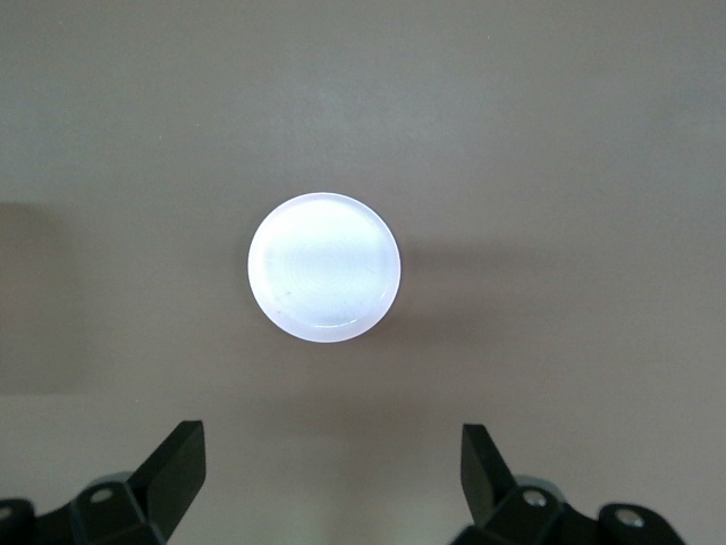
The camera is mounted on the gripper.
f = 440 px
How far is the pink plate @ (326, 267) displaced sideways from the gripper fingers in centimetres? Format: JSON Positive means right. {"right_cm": -3.5}
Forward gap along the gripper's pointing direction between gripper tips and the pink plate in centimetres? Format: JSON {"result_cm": 38.6}
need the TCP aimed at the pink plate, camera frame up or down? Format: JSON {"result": "up"}
